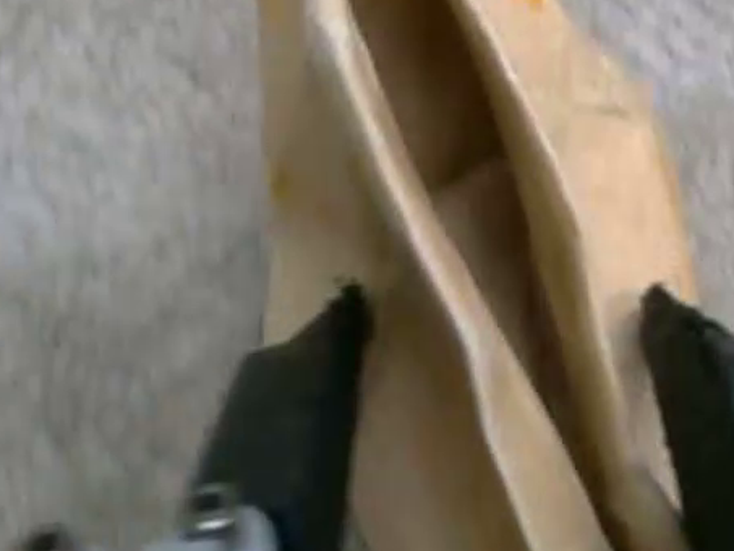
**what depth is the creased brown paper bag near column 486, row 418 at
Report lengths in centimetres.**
10.1 centimetres

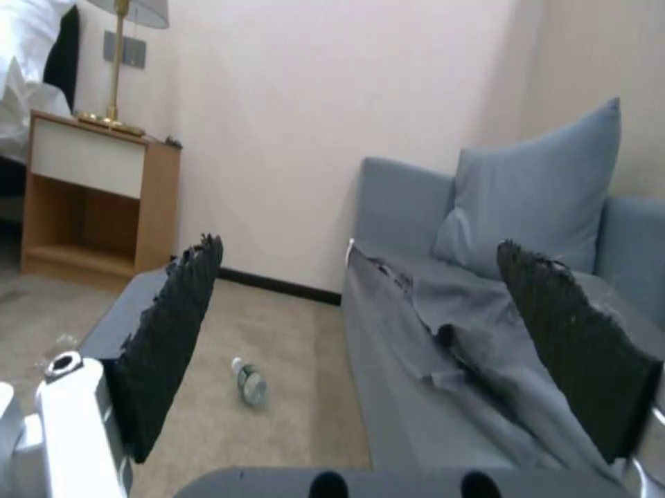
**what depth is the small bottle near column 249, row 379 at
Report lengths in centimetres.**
83.9 centimetres

